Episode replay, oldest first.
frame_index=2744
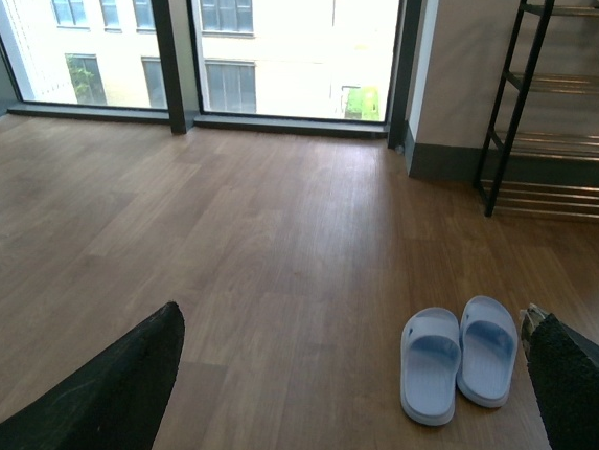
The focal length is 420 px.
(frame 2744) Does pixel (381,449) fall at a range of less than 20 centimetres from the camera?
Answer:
No.
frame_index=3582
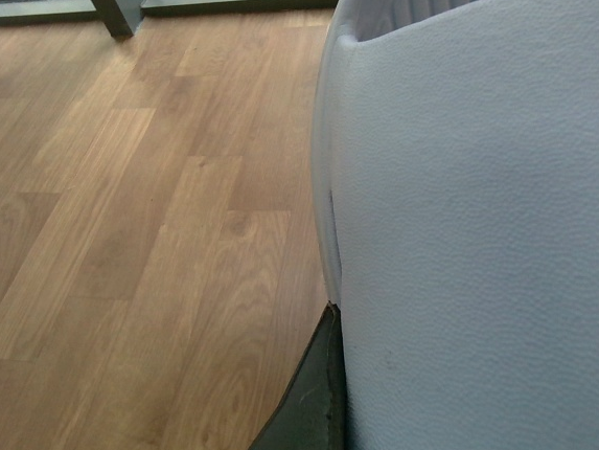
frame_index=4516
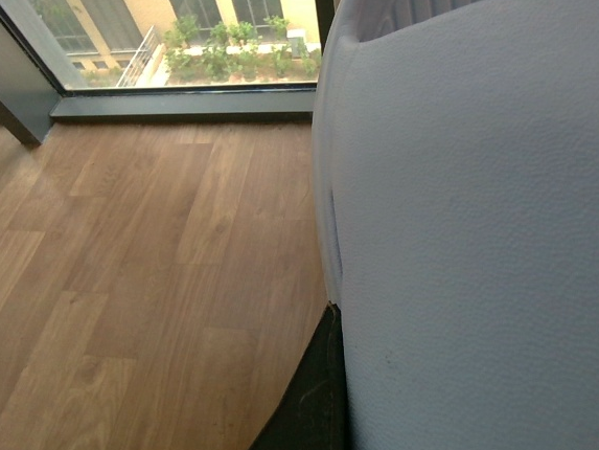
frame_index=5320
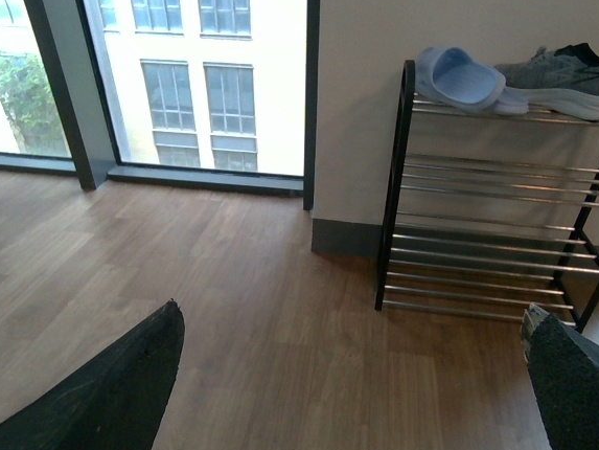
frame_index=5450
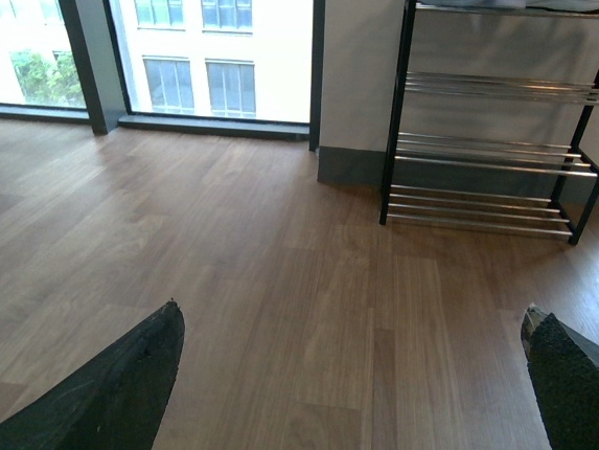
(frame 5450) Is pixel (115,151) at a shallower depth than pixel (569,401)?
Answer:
No.
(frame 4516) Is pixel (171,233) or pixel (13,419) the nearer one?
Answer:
Pixel (13,419).
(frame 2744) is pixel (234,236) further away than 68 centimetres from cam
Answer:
Yes.
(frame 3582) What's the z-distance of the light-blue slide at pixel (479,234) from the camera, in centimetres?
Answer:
6.1 centimetres.
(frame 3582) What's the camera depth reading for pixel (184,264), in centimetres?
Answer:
64.8 centimetres.
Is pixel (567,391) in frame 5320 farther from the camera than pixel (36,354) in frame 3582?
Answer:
No.
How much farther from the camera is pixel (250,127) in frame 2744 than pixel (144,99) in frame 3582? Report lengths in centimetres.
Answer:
89.0 centimetres.
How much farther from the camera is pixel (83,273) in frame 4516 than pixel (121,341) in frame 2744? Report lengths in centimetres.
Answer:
76.2 centimetres.
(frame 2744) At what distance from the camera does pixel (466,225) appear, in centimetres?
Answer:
111.0 centimetres.
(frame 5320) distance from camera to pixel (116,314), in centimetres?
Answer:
96.7 centimetres.
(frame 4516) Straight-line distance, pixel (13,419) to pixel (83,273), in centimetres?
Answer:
27.1 centimetres.
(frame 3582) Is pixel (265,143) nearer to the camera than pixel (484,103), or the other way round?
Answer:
Pixel (484,103).
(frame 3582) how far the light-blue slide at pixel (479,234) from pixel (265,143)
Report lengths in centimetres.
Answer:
73.4 centimetres.
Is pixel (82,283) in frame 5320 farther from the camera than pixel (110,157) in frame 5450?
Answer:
No.
